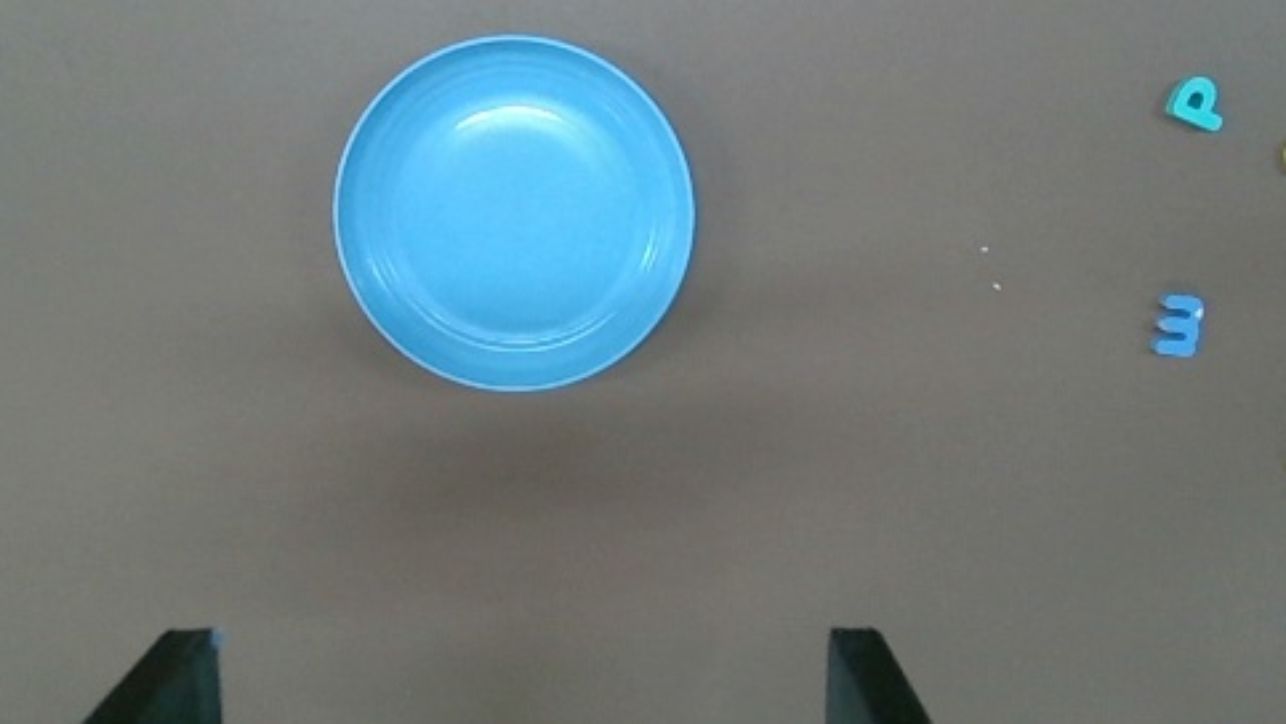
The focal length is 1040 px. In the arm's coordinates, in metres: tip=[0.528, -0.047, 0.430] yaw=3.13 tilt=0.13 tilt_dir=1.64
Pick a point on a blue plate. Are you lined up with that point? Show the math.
Blue plate: pixel (515, 203)
Going straight down, the gripper lands at: (564, 208)
Offset right in the image ≈ -0.027 m
Offset up in the image ≈ 0.003 m
Image right, in the arm's axes = (cos(yaw), sin(yaw)) = (cos(3.13), sin(3.13)) = (-1.000, 0.012)
Image up, in the arm's axes = (-sin(yaw), cos(yaw)) = (-0.012, -1.000)
Move = offset right * image right + offset up * image up = -0.027 * (-1.000, 0.012) + 0.003 * (-0.012, -1.000) = (0.027, -0.003) m
Target = tip + move = (0.528, -0.047) + (0.027, -0.003) = (0.555, -0.050) m
Distance to move = sqrt(0.027^2 + (-0.003)^2) = 0.027 m
Lined up (within 0.02 m)? 0.027 >= 0.02, so no
